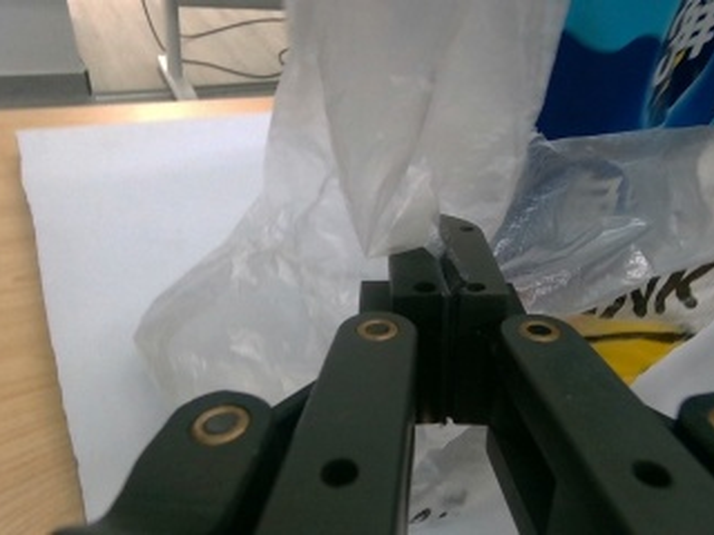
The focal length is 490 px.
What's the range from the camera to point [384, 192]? Approximately 12.4 centimeters
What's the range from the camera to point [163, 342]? Approximately 25.6 centimeters
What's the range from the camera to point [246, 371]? Approximately 24.1 centimeters
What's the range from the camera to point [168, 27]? Approximately 160.4 centimeters
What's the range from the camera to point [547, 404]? Approximately 6.0 centimeters
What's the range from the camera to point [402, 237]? Approximately 11.4 centimeters
